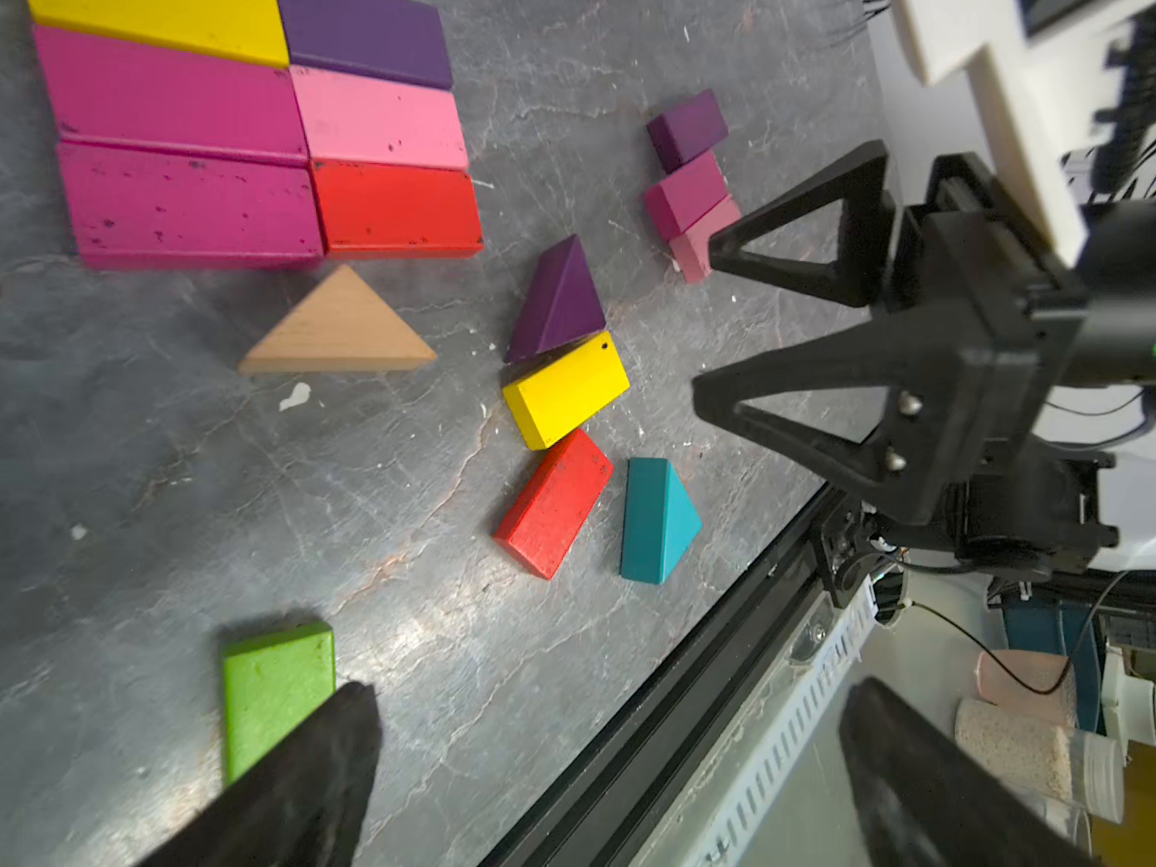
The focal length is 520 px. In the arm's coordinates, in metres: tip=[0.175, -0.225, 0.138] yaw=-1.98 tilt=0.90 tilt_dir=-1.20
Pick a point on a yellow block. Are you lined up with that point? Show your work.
Yellow block: pixel (553, 398)
Where the gripper would land if lowered vertically: (373, 588)
Error right in the picture ≈ 0.069 m
Error up in the picture ≈ 0.070 m
Picture right, in the arm's axes = (cos(yaw), sin(yaw)) = (cos(-1.98), sin(-1.98)) = (-0.398, -0.917)
Picture up, in the arm's axes = (-sin(yaw), cos(yaw)) = (0.917, -0.398)
Move = error right × picture right + error up × picture up = 0.069 × (-0.398, -0.917) + 0.070 × (0.917, -0.398) = (0.037, -0.091) m
New position = tip + move = (0.175, -0.225) + (0.037, -0.091) = (0.212, -0.316) m
Length of the move = √(0.037² + (-0.091)²) = 0.098 m
Lined up (within 0.02 m)? 0.098 ≥ 0.02, so no
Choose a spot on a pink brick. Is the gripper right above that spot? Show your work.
Pink brick: pixel (161, 212)
Where the gripper would land if lowered vertically: (373, 588)
Error right in the picture ≈ -0.068 m
Error up in the picture ≈ 0.109 m
Picture right, in the arm's axes = (cos(yaw), sin(yaw)) = (cos(-1.98), sin(-1.98)) = (-0.398, -0.917)
Picture up, in the arm's axes = (-sin(yaw), cos(yaw)) = (0.917, -0.398)
Move = error right × picture right + error up × picture up = -0.068 × (-0.398, -0.917) + 0.109 × (0.917, -0.398) = (0.127, 0.019) m
New position = tip + move = (0.175, -0.225) + (0.127, 0.019) = (0.302, -0.206) m
Length of the move = √(0.127² + 0.019²) = 0.128 m
Lined up (within 0.02 m)? 0.128 ≥ 0.02, so no
